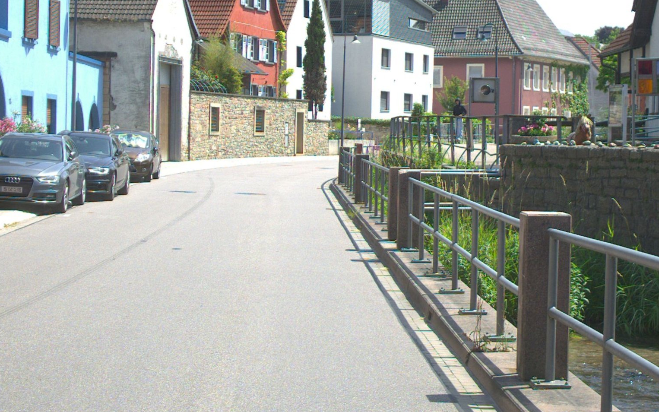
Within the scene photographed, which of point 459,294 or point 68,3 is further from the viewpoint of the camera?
point 68,3

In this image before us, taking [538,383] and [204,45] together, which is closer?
[538,383]

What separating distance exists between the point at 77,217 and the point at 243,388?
17.3 m

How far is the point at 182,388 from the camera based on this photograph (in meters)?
9.80

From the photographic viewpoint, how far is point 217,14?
73.6m

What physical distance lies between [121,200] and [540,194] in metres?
14.2

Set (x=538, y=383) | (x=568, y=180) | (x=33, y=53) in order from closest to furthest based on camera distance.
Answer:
(x=538, y=383) → (x=568, y=180) → (x=33, y=53)

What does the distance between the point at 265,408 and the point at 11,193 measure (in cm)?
1892

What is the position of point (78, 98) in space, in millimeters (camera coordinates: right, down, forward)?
(-8335, -3543, 49003)

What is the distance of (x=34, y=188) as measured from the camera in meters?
27.2

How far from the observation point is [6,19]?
4061cm

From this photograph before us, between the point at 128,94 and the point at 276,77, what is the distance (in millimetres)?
21655

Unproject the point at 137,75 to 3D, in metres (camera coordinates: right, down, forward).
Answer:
(-7.41, -5.00, 57.06)

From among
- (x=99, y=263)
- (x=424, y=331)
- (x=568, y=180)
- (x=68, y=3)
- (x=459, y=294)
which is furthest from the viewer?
(x=68, y=3)

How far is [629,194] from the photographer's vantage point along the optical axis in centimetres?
1863

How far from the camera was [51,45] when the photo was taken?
44.5m

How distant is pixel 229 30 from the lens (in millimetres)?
72573

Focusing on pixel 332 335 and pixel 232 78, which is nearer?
pixel 332 335

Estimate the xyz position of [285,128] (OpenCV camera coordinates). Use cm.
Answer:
(-215, -376, 7262)

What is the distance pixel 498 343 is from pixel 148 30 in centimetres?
4685

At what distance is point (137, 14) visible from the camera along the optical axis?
5683 cm

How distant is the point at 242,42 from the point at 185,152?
8.93 meters

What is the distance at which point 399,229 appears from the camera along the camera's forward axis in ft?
79.9
